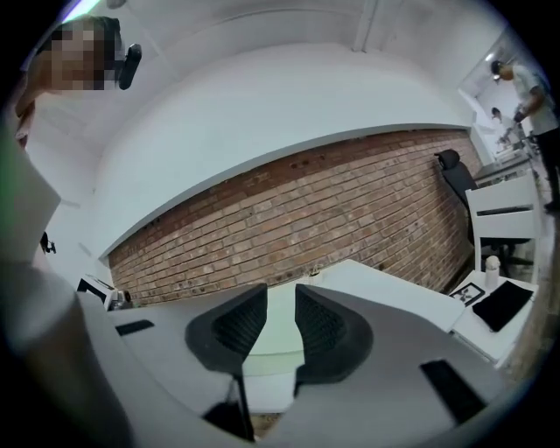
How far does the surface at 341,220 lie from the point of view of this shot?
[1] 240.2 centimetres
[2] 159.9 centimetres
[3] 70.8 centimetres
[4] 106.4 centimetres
[3]
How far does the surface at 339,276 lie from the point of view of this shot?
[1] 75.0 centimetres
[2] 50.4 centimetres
[2]
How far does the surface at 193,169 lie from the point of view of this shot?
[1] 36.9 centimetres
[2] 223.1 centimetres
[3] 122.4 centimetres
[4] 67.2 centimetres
[4]
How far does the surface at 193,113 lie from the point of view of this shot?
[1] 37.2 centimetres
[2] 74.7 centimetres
[2]
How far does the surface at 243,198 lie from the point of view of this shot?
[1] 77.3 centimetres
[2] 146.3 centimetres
[1]
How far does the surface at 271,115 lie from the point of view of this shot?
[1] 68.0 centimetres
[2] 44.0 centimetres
[1]
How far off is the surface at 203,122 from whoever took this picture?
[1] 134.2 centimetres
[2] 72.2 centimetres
[2]
